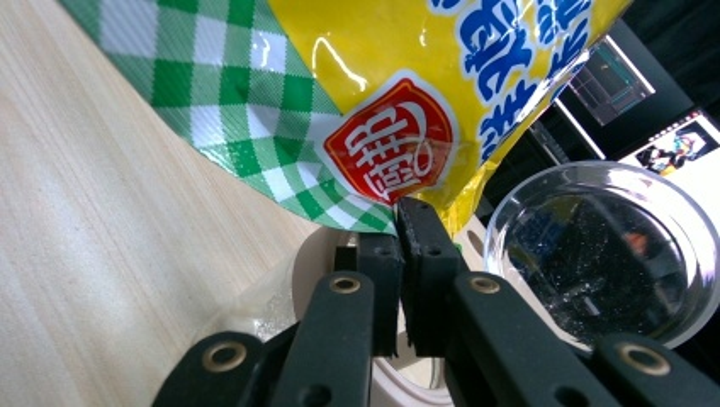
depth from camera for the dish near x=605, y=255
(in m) 0.156 m.
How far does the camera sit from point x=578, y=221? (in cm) 16.4 cm.
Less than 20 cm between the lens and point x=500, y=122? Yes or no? Yes.
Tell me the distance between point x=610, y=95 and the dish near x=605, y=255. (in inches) 68.2 in.
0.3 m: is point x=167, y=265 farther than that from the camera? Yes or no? No.
